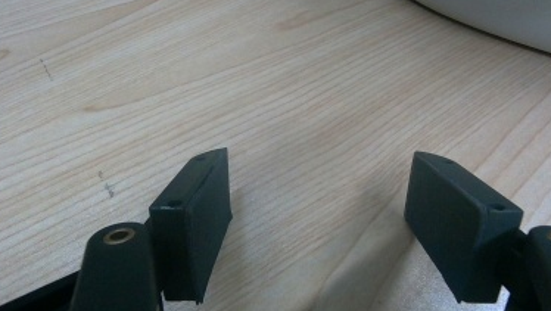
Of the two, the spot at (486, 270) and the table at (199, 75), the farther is the table at (199, 75).
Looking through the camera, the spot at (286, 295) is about 9.6 cm away.
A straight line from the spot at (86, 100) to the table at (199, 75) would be 4.6 cm long.
